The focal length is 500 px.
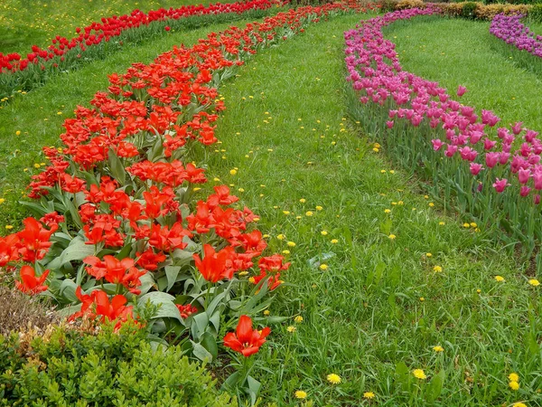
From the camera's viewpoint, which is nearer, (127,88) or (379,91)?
(379,91)

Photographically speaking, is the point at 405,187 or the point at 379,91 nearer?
the point at 405,187

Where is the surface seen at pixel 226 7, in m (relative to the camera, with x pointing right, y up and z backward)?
(-1.28, 5.60, -14.16)

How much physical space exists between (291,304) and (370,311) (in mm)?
438

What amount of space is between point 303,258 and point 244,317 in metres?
1.35

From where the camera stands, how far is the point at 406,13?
45.9ft

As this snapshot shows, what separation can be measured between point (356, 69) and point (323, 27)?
18.9 ft

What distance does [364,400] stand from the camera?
2.18 metres

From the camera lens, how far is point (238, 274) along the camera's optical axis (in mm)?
2812

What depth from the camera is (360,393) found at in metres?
2.21

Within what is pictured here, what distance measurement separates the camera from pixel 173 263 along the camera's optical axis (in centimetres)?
266

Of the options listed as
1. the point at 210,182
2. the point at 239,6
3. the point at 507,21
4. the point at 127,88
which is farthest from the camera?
the point at 239,6

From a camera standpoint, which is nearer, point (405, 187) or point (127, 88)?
point (405, 187)

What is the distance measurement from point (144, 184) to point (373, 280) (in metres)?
1.67

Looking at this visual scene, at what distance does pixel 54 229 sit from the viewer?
250 cm

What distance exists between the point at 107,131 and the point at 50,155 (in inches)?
21.1

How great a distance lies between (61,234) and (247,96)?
13.7 feet

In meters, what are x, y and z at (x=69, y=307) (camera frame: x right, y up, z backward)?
(-0.84, -0.43, -2.05)

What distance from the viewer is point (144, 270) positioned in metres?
2.13

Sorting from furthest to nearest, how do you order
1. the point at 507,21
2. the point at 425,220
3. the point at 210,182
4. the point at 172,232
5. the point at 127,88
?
the point at 507,21 → the point at 127,88 → the point at 210,182 → the point at 425,220 → the point at 172,232

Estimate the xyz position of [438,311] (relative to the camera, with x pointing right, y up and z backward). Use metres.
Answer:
(0.91, -0.59, -2.69)

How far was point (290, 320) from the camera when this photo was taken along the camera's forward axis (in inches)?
104

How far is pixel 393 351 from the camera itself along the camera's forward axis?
2414 millimetres
